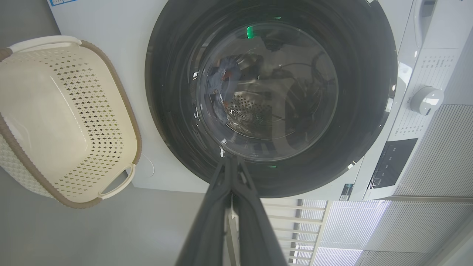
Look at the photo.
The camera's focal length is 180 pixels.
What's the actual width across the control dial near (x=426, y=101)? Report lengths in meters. Around 0.048 meters
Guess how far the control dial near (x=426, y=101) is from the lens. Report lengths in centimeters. Around 31.1 centimeters
